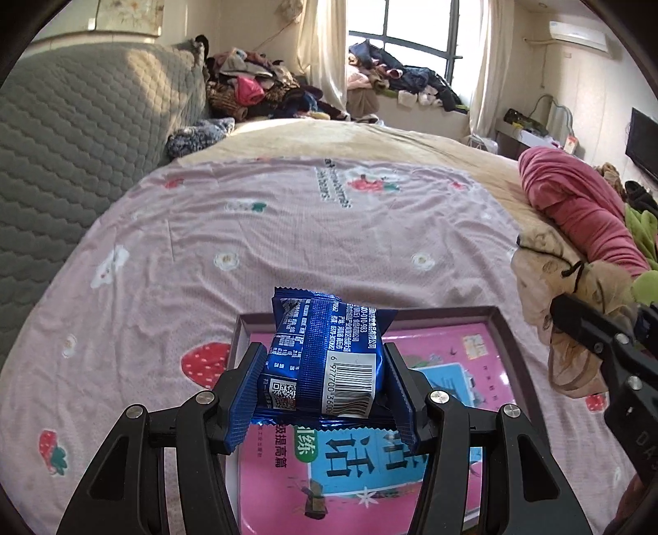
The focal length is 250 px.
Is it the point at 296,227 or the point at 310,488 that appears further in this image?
the point at 296,227

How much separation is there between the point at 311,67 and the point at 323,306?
2305mm

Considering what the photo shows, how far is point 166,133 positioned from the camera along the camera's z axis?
71.6 centimetres

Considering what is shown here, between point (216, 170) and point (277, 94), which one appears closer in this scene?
point (216, 170)

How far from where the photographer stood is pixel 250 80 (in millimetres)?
1105

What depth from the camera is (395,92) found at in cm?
189.6

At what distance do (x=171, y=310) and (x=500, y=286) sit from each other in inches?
17.83

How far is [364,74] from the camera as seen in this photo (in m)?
1.763

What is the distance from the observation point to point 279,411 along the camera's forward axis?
98mm

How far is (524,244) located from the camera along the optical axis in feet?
0.388

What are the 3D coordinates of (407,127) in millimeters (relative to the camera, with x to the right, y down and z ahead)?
(834, -1562, 2134)

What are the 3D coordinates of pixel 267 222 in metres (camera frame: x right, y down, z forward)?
(-0.092, -0.094, 0.386)

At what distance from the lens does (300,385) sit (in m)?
0.098

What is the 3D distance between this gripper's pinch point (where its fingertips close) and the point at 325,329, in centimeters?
2.1

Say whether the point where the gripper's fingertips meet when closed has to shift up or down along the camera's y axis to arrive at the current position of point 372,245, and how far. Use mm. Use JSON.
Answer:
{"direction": "up", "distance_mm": 87}

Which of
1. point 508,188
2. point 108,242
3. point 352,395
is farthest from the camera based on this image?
point 508,188

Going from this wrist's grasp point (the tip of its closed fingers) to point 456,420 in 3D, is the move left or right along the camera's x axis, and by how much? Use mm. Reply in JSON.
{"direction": "right", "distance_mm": 41}

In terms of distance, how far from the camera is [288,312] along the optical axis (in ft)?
0.407

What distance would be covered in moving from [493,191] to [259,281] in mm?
755

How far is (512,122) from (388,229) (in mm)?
2940

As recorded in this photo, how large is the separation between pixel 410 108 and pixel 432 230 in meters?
2.384

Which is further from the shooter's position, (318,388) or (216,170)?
(216,170)

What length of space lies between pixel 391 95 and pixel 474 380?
2.593m

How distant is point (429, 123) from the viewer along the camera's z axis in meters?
2.092

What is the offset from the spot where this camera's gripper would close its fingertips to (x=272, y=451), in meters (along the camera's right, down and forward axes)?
(-0.045, 0.108, 0.046)

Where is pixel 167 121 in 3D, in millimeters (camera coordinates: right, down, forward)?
(-617, -628, 699)

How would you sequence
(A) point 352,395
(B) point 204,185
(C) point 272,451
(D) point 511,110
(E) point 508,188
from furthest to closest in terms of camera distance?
(D) point 511,110 → (E) point 508,188 → (B) point 204,185 → (C) point 272,451 → (A) point 352,395
